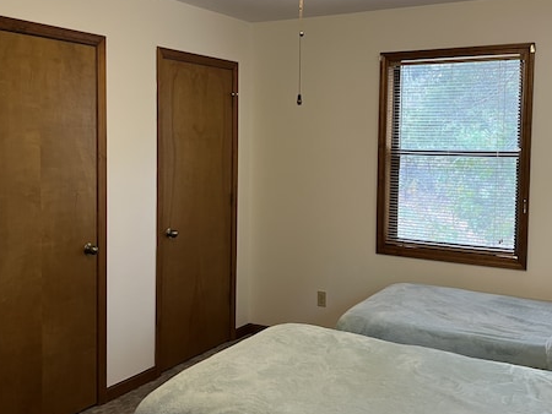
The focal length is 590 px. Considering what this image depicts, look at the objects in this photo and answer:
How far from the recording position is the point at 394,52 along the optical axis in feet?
13.1

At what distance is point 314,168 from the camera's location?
4.41 metres

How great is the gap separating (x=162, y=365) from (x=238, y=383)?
6.50ft

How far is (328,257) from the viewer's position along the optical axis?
4419mm

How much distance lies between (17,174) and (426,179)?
8.25 feet

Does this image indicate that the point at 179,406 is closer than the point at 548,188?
Yes

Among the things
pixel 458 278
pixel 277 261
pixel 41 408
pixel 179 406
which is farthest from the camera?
pixel 277 261

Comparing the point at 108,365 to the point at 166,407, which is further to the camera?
the point at 108,365

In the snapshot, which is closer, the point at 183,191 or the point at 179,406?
the point at 179,406

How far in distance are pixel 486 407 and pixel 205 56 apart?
299cm

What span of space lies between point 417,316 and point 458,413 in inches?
47.9

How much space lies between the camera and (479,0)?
12.0 ft

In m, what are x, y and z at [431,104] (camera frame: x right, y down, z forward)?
(1.04, -0.69, 3.93)

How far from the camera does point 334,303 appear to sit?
14.5ft

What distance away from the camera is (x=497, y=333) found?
293 centimetres

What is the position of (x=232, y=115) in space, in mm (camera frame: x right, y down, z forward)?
(-326, -687, 4447)

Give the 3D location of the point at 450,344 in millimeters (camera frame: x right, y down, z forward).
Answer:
(865, 681, 2946)

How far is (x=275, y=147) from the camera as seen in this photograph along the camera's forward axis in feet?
15.1

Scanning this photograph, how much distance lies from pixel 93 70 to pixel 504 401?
2675 millimetres

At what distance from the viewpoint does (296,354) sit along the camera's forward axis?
2.50m

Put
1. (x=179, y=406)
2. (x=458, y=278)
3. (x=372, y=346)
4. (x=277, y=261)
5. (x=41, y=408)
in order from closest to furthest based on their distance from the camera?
(x=179, y=406), (x=372, y=346), (x=41, y=408), (x=458, y=278), (x=277, y=261)

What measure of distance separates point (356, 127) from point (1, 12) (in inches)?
92.1

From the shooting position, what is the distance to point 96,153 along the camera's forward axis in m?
3.44
